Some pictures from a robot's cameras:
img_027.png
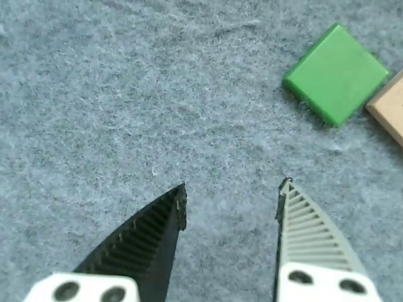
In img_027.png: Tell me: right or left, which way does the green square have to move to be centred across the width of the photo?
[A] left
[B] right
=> [A]
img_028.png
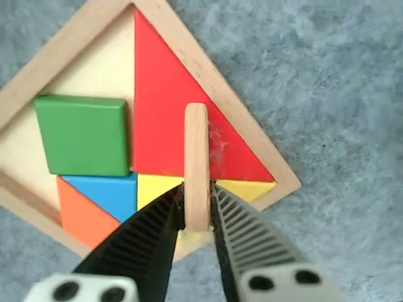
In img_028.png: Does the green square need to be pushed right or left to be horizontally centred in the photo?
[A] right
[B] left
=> [A]
